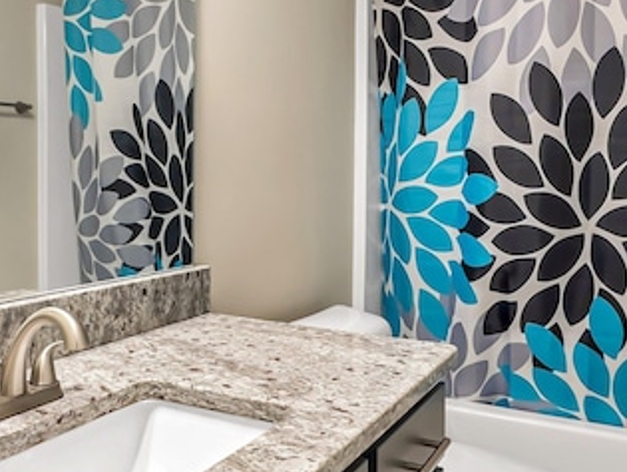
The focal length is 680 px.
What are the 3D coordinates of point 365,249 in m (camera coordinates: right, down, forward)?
(0.17, 0.04, 2.32)

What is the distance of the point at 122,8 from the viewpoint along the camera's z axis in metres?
1.28

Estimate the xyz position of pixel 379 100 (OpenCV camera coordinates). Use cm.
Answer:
(22, -46, 229)

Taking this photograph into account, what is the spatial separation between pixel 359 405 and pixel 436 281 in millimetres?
1312

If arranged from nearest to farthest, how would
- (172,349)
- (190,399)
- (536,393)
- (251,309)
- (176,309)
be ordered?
1. (190,399)
2. (172,349)
3. (176,309)
4. (251,309)
5. (536,393)

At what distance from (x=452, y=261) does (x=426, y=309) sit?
0.61 feet

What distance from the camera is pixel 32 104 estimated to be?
109 cm

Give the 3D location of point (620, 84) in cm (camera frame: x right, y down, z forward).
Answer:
(84, -42, 189)

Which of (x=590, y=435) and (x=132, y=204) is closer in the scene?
(x=132, y=204)

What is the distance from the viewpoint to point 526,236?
2026 mm

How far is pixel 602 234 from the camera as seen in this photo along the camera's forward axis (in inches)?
76.9

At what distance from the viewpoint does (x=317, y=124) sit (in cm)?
202

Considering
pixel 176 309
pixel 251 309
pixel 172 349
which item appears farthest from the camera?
pixel 251 309

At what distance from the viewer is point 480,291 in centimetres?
211

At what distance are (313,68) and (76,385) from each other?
4.14 feet

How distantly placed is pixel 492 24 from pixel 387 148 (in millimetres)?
508

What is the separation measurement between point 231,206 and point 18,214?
2.01 ft

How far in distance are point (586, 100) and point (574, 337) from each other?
68 cm

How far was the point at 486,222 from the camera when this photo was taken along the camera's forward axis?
2.07 meters

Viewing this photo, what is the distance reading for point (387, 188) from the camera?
2265 millimetres

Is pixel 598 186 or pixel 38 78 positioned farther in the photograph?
pixel 598 186

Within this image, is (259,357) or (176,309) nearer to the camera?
(259,357)

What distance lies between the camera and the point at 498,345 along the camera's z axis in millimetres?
2129
